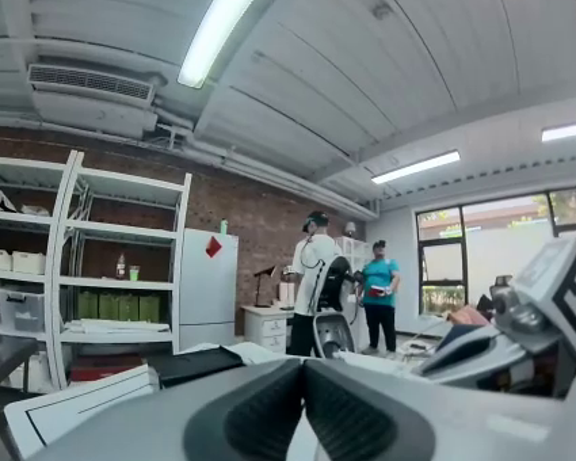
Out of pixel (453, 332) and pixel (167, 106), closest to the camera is pixel (453, 332).
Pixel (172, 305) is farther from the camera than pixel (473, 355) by 1.39 m.
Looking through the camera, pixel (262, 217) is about 3.05 m away.
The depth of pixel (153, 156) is 2.26 m.
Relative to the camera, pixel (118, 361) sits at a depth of 1.35 m.
